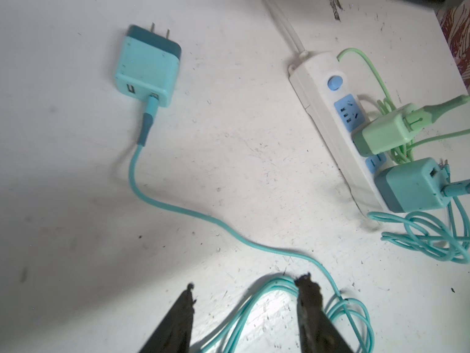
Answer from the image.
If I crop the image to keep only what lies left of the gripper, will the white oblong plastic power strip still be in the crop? no
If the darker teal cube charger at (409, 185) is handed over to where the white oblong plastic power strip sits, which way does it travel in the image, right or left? left
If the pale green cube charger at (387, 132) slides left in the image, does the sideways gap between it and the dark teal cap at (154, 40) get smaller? yes
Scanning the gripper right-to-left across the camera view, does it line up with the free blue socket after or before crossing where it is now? before
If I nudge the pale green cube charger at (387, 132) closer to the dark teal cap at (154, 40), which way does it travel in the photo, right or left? left
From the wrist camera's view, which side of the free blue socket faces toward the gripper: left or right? left
